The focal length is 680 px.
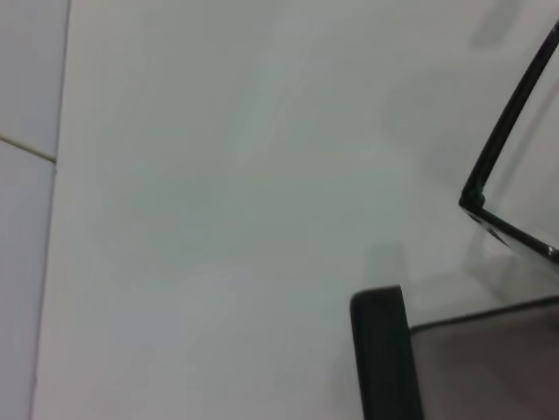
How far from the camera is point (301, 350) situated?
320mm

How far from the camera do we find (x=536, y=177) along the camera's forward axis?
283 millimetres

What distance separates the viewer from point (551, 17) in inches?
11.80

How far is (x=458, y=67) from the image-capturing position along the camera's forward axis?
1.043ft

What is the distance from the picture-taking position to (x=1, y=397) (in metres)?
0.375

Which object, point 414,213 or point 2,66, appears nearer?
point 414,213

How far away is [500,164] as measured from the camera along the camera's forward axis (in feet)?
0.960

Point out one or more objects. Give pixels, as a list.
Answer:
- glasses [507,130]

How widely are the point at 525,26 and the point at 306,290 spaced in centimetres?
15.4

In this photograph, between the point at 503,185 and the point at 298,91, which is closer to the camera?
the point at 503,185

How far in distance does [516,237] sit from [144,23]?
1.001 feet

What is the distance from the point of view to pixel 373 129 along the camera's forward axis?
0.334 metres

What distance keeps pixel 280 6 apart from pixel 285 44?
2.8 cm

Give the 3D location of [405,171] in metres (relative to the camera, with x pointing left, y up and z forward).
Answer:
(-0.058, 0.018, 0.317)

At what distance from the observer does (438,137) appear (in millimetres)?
313

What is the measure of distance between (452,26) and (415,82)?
0.031 m

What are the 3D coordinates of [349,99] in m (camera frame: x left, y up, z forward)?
(-0.035, 0.056, 0.348)

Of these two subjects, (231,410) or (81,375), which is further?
(81,375)
